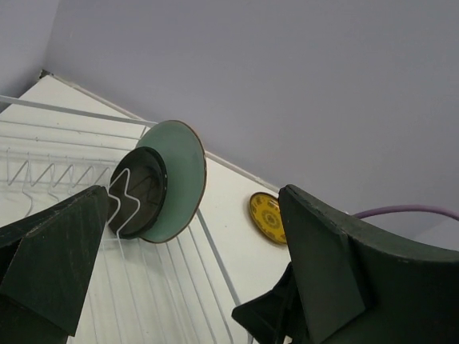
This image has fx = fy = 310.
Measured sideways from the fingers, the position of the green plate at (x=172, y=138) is forty-four millimetres left.
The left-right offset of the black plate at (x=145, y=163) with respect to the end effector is eighty-eight millimetres left.
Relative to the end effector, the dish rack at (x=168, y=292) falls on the left.
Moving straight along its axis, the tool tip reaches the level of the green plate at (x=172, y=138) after two hundred forty-six millimetres.
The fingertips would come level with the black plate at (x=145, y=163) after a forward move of two hundred twenty millimetres.
